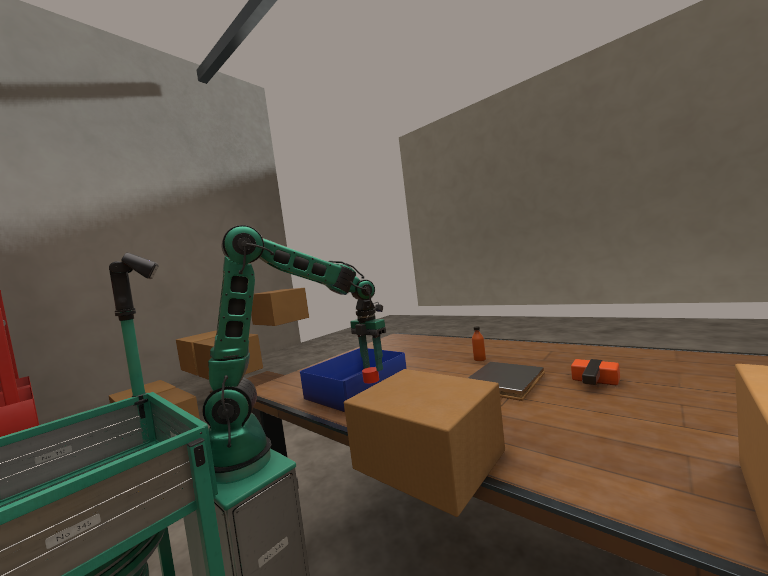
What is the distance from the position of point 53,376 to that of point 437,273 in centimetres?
747.2

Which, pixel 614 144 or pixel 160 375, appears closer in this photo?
pixel 160 375

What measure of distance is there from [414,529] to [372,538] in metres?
0.21

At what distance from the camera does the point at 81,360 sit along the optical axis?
3.91 m

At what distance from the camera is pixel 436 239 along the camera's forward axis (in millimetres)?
8684

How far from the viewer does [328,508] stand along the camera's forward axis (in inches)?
70.72

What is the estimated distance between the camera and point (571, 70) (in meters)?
6.25

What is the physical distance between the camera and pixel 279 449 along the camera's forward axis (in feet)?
4.95

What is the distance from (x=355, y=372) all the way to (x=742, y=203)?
6969mm

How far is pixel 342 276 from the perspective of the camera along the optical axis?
104.9 centimetres

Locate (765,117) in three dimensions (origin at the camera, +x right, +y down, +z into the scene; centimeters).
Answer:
(568.2, -254.0, 479.2)

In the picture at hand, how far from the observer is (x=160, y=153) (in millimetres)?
4633

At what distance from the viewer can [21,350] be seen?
355.0cm

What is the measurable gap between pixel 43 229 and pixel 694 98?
371.24 inches

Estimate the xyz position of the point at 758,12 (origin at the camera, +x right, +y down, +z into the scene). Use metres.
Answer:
(5.476, -4.028, 4.705)

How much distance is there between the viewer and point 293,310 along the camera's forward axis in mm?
3642

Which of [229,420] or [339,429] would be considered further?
[339,429]

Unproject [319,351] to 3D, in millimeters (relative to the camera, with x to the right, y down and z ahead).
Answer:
(-1086, 1069, 5417)

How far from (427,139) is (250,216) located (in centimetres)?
521.8

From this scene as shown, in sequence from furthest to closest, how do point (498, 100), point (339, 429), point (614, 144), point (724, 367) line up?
point (498, 100)
point (614, 144)
point (724, 367)
point (339, 429)

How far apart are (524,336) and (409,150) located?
623.3 centimetres

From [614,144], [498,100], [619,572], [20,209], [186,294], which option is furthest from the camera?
[498,100]

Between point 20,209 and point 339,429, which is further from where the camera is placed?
point 20,209
